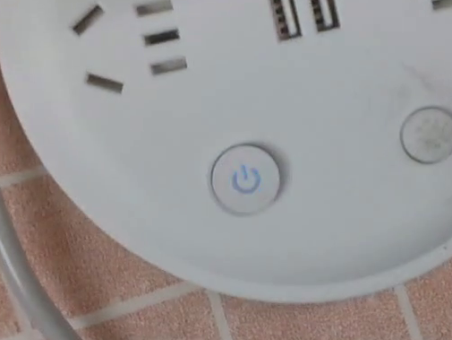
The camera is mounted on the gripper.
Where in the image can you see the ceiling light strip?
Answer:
can't see any ceiling light strip
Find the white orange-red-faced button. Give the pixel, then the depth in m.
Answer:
not in this picture
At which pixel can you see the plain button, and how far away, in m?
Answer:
(431, 135), 0.181 m
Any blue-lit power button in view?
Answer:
yes
